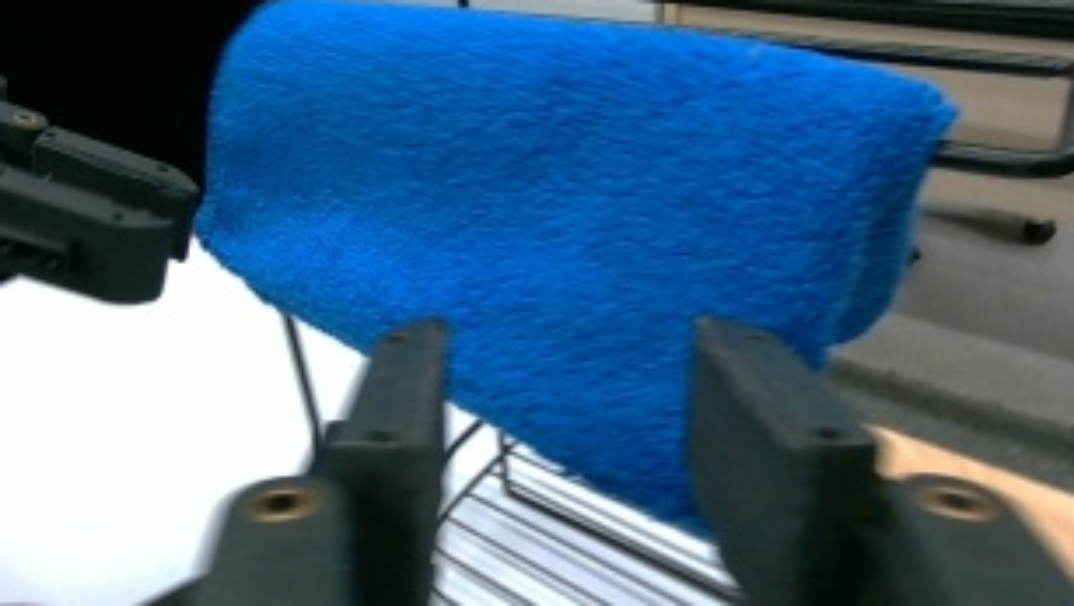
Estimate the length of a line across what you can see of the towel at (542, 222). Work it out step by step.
True size ≈ 7.8 cm
Edge pixels: (480, 416), (608, 23)
Size in the image = √((608 − 480)² + (416 − 23)²) = 413 px
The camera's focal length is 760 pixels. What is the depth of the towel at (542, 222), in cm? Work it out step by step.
Depth = focal length × true size ÷ size in the image = 760 × 7.8 ÷ 413 = 14.4 cm
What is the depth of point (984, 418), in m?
1.289
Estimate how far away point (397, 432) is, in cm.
7.4
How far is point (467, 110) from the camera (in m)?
0.152
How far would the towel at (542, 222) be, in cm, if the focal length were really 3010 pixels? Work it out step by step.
Depth = focal length × true size ÷ size in the image = 3010 × 7.8 ÷ 413 = 56.8 cm
